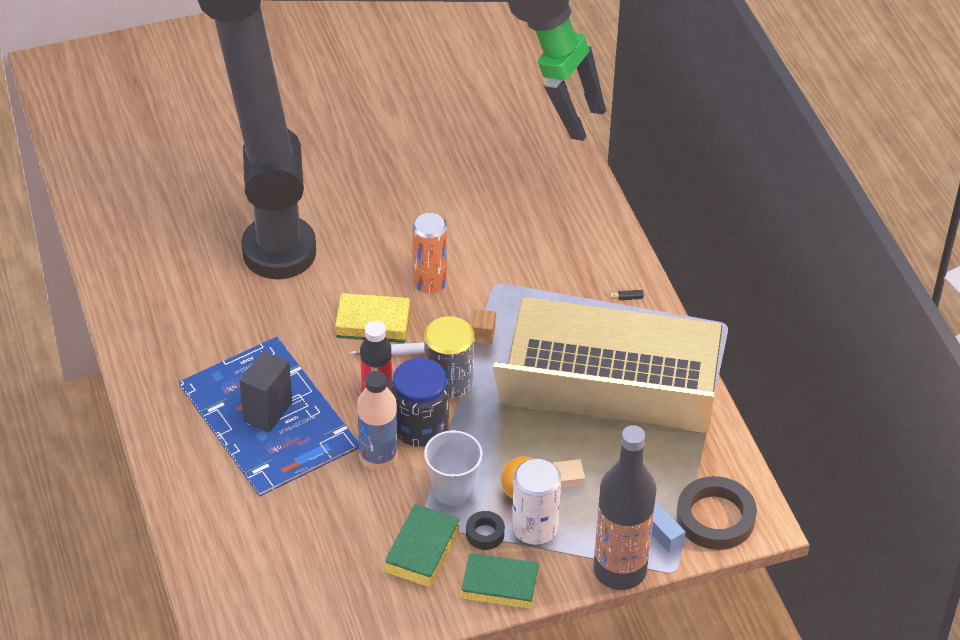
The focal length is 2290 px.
> How far away does the can at <452, 351> sit from the point where this was shot in m? No need to be exact. Tell me briefly.
Maybe 3.4m.
> Measure the straight-line distance from the spot at pixel <282, 271> to the can at <452, 351>. (in m) No need to be exact. Tell me briefly.
Estimated: 0.4m.
> How far off is the block at <667, 530> from whoever took this picture in m? No need to be exact. Tell me briefly.
3.2m from the camera.
> distance camera the sponge at <500, 580>
(in m) No need to be exact. Tell me briefly.
3.2m, roughly.
